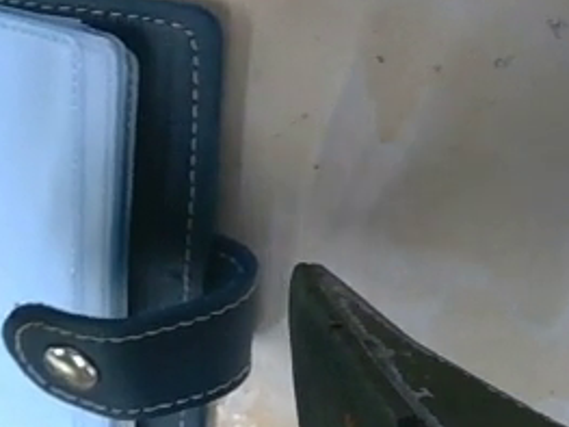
dist the rounded snap strap at column 135, row 352 to the surface at column 349, row 298? Answer: 4.0 cm
dist the surface at column 563, row 85 to the surface at column 176, row 365? Answer: 7.2 cm
dist the surface at column 490, row 146 to the surface at column 61, row 120? Answer: 6.8 cm
dist the surface at column 31, row 352 to the surface at column 459, row 291? Answer: 7.0 cm
